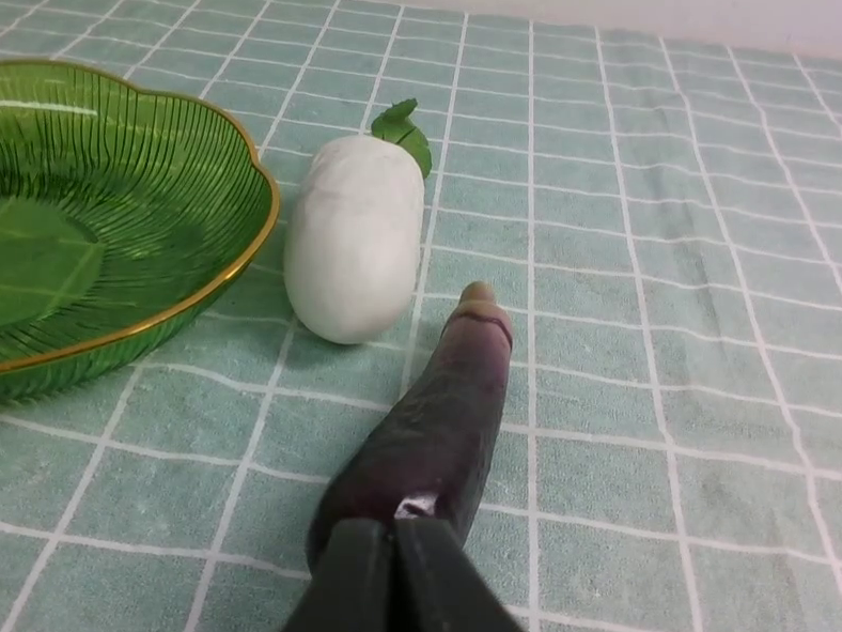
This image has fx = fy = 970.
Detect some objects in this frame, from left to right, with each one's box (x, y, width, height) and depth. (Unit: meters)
- white radish: [284, 99, 147, 245], 0.355 m
- purple eggplant: [306, 282, 207, 288], 0.266 m

